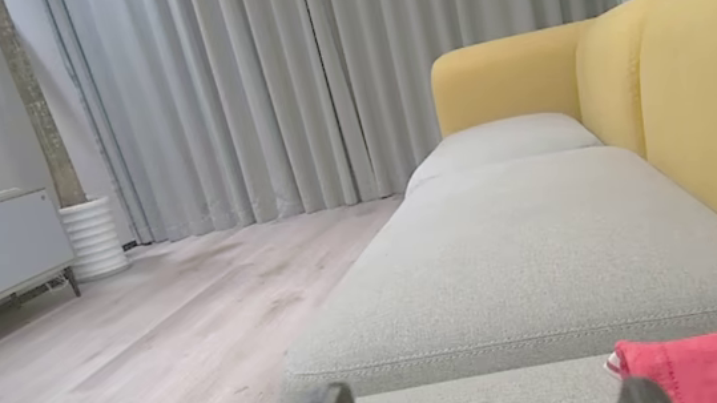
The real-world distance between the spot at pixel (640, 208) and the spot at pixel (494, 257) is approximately 0.24 meters.
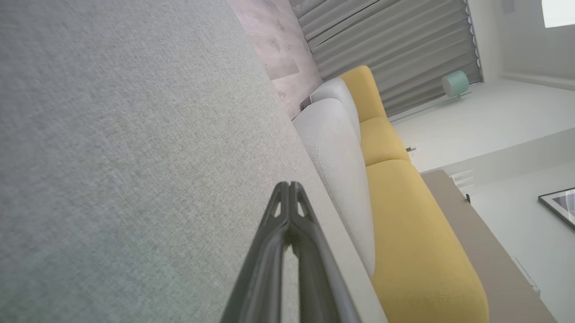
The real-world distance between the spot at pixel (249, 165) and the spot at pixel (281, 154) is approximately 0.08 meters.
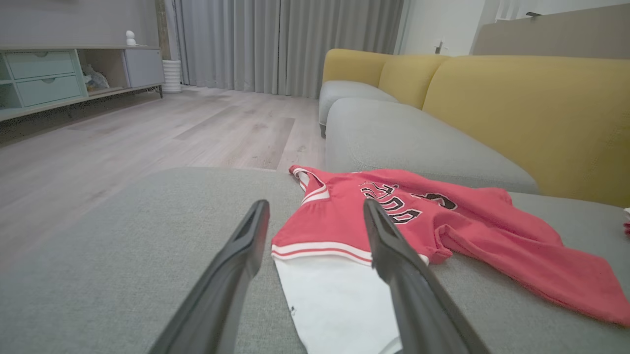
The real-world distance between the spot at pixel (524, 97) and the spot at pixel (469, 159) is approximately 0.37 meters.
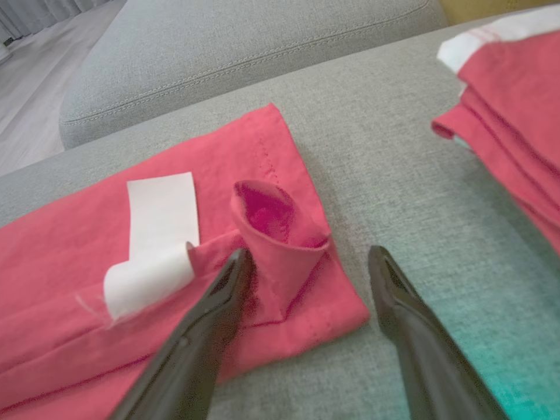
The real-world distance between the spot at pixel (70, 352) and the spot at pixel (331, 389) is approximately 0.08 meters.
